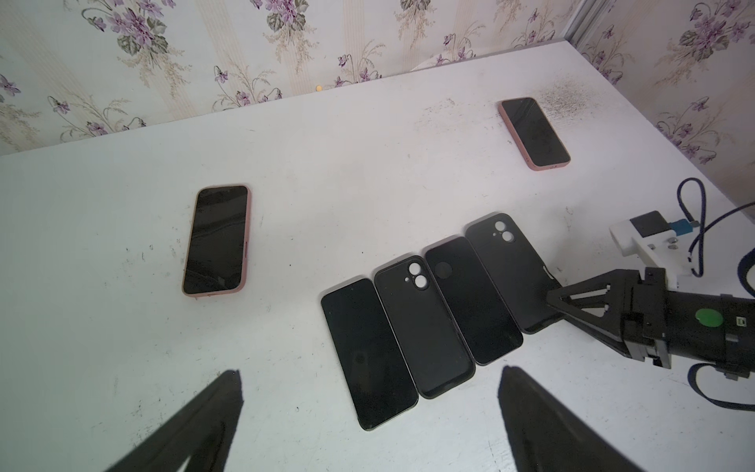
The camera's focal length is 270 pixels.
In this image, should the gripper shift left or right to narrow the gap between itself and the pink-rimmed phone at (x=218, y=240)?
Left
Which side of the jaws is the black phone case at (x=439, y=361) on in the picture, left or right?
Right
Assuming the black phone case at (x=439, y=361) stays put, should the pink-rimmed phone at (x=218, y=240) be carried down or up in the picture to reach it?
Down
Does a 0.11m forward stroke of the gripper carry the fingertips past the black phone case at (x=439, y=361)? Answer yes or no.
No
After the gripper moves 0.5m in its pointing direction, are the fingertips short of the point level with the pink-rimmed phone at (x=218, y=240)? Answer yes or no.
No
